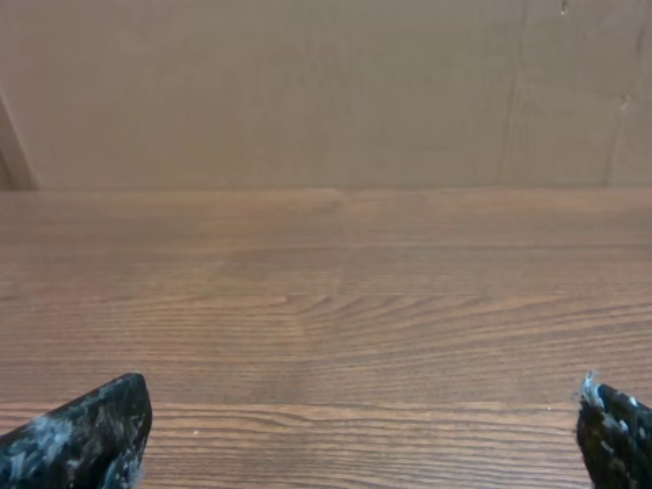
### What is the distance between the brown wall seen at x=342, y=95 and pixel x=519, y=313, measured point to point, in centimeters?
~35.4 cm

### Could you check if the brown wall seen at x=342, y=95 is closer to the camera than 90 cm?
yes

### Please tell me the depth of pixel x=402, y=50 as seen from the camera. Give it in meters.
~0.533 m

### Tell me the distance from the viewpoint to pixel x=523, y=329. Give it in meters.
~0.346 m

